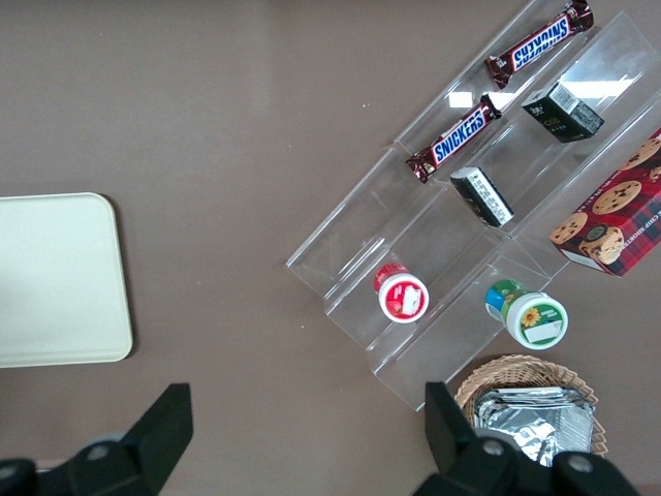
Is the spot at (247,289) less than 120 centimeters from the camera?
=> Yes.
